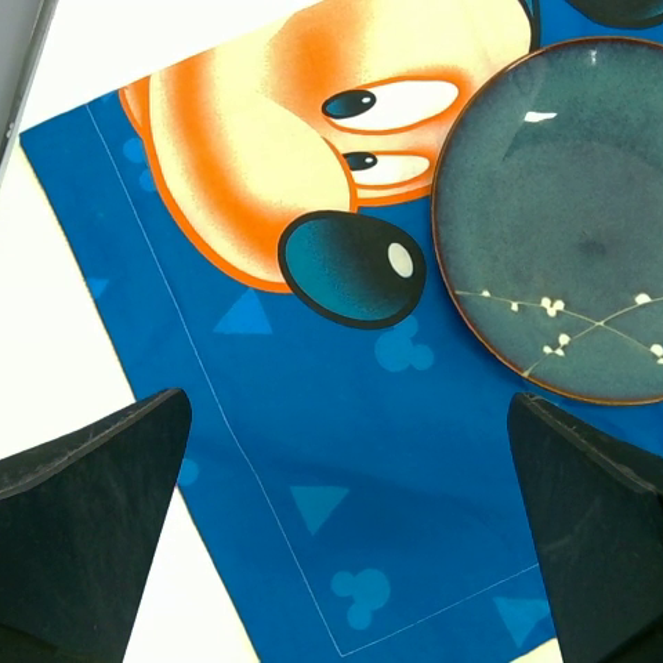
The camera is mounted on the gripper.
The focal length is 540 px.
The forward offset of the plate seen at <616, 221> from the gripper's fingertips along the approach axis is 0.18 metres.
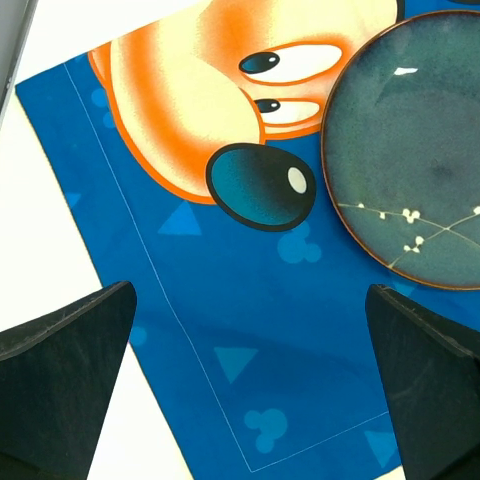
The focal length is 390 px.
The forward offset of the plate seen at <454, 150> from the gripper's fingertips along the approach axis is 0.18 metres.
